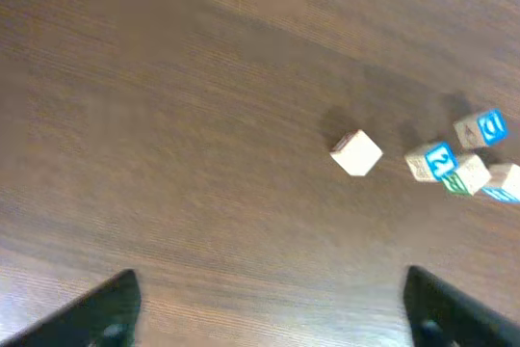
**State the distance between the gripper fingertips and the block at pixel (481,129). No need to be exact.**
0.32 m

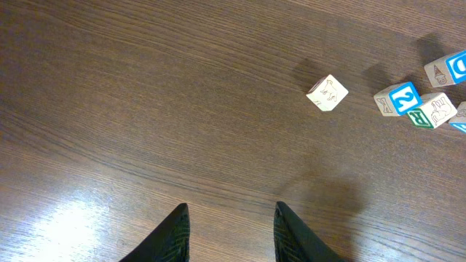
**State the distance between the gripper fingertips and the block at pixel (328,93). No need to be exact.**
0.22 m

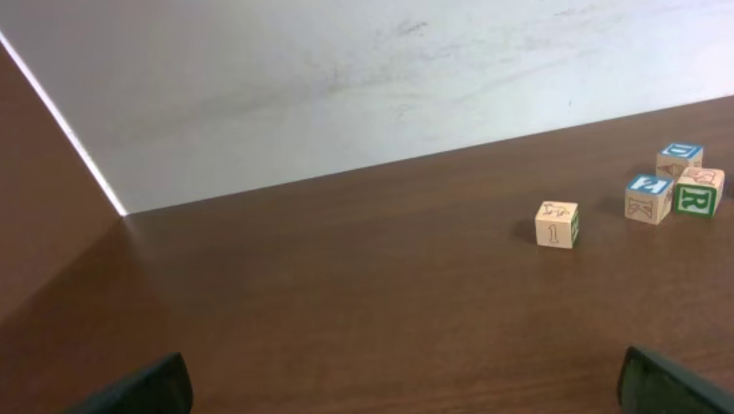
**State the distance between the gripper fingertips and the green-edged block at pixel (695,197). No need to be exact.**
0.37 m

